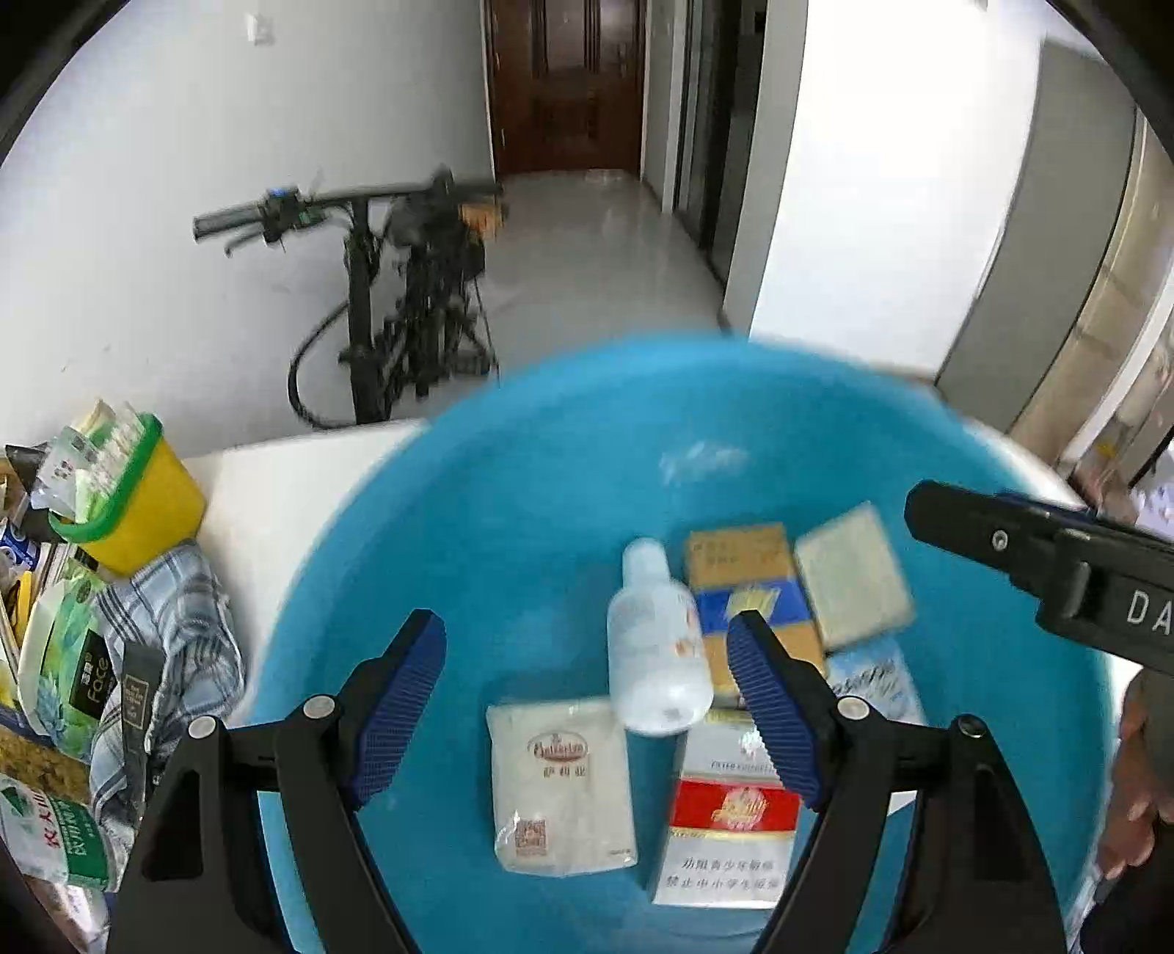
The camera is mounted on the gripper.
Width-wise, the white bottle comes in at 4 centimeters.
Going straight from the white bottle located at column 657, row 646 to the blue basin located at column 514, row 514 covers 8 centimeters.
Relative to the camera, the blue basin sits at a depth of 18 centimeters.
